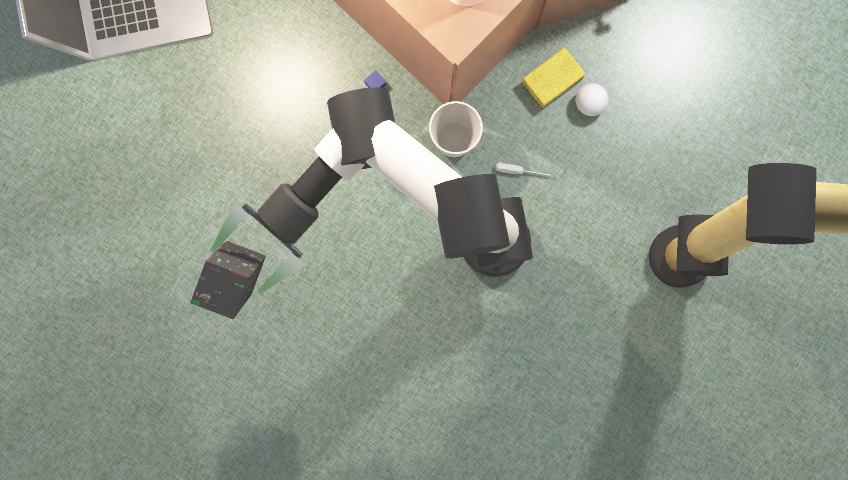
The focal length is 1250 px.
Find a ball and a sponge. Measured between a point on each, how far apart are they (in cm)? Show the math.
Ball: pixel (592, 99), depth ≈ 215.5 cm
Sponge: pixel (553, 78), depth ≈ 218.0 cm
Gap across the image ≈ 7.5 cm
Depth gap = 218.0 - 215.5 = 2.5 cm
Total distance = √(gap across the image² + depth gap²) = √(7.5² + 2.5²) = 7.9 cm
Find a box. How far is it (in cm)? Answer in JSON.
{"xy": [228, 279], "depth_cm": 178.2}
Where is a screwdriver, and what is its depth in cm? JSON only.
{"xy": [514, 169], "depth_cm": 218.2}
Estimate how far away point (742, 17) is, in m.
2.23
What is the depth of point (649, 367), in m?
2.16
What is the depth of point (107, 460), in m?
2.14
